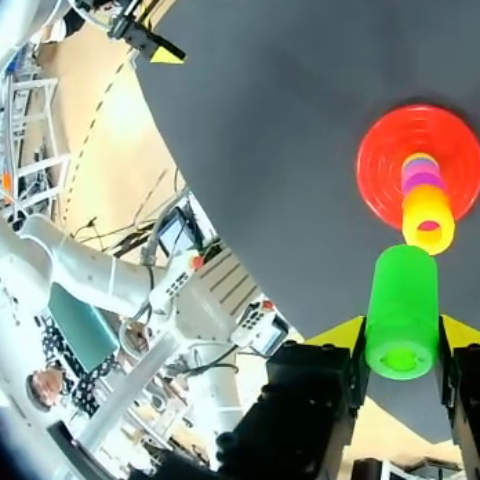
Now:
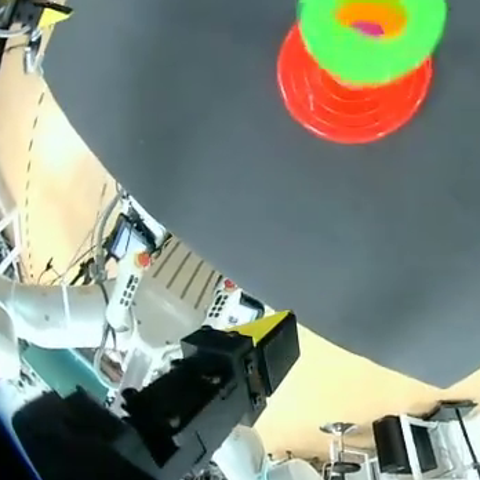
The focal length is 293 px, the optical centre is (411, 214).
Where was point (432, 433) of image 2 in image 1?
out of view
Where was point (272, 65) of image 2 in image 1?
[353, 144]
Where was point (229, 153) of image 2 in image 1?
[302, 205]
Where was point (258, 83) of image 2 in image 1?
[339, 155]
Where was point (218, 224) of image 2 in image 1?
[277, 257]
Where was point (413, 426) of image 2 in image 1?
[392, 475]
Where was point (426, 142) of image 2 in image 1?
[468, 237]
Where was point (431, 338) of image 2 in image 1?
[433, 396]
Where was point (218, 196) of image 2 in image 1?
[284, 235]
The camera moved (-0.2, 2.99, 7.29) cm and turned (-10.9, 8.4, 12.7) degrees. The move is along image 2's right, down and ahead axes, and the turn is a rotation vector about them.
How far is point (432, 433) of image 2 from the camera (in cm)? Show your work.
Same point in image 1: out of view, so can't triangulate
Estimated depth ≈ 185.1 cm
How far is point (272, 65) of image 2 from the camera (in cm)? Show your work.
Same point in image 1: (353, 144)
Lens distortion: too large to triangulate
Estimated depth ≈ 27.3 cm
